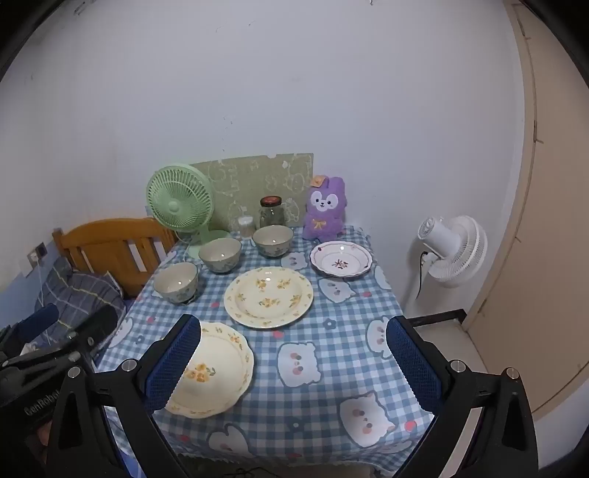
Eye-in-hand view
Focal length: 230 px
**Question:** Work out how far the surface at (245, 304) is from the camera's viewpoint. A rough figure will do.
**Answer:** Looks like 51 cm.

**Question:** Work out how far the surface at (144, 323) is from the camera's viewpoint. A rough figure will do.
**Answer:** Looks like 47 cm.

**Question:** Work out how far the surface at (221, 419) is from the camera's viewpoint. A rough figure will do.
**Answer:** Looks like 29 cm.

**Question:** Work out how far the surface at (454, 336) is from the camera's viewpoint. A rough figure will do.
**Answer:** Looks like 110 cm.

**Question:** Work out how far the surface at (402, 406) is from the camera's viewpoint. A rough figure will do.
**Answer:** Looks like 29 cm.

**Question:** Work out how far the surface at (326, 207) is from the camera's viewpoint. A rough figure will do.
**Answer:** Looks like 70 cm.

